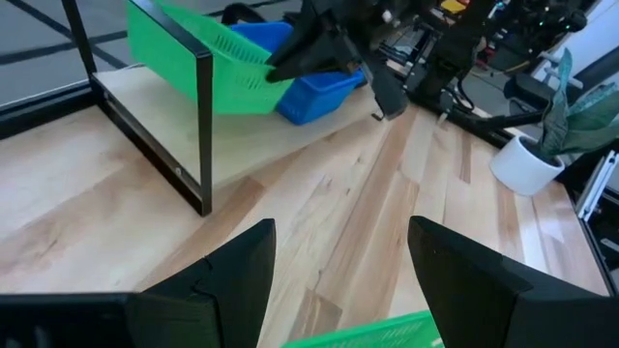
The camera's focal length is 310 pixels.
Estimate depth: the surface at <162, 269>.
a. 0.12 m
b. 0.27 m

b

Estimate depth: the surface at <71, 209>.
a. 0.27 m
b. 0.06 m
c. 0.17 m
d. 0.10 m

a

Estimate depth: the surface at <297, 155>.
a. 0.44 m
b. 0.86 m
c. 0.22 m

a

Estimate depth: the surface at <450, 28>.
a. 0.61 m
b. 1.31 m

a

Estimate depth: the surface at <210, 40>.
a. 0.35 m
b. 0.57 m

a

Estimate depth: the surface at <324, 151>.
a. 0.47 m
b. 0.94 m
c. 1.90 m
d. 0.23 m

a

